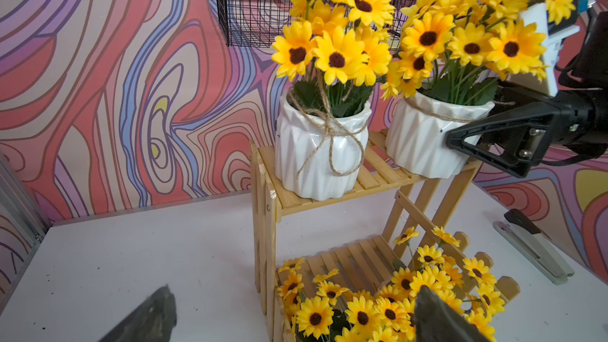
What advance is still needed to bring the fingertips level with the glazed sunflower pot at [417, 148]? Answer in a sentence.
Moving straight along its axis, the tool tip reaches the level of the glazed sunflower pot at [417, 148] after 18.1 centimeters.
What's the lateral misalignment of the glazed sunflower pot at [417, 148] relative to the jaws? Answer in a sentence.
The sideways correction needed to align the end effector with the glazed sunflower pot at [417, 148] is 13.9 centimeters to the right.
